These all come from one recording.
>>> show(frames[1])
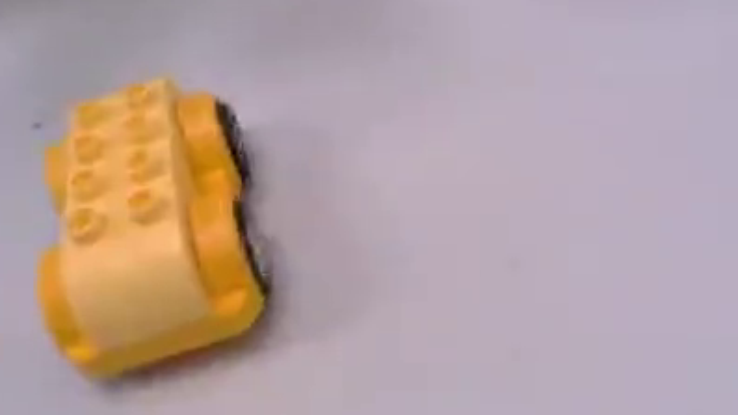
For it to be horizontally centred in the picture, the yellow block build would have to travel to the right.
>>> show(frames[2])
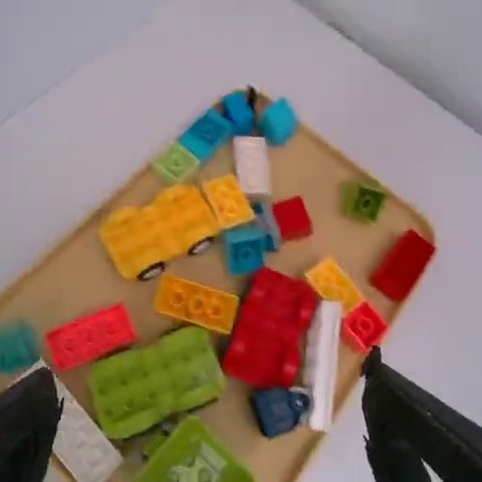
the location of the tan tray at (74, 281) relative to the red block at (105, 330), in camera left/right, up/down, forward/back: 3.3 centimeters to the left, 3.7 centimeters up and 2.4 centimeters forward
